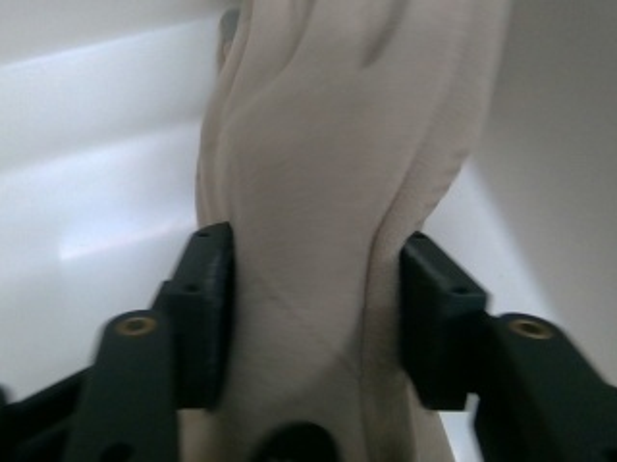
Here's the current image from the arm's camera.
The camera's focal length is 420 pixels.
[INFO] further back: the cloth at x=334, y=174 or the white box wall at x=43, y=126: The white box wall
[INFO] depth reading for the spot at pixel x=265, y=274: 0.089 m
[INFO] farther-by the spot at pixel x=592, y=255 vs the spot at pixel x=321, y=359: 0.087 m
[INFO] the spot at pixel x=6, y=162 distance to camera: 0.158 m
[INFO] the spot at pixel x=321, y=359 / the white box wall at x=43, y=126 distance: 0.155 m
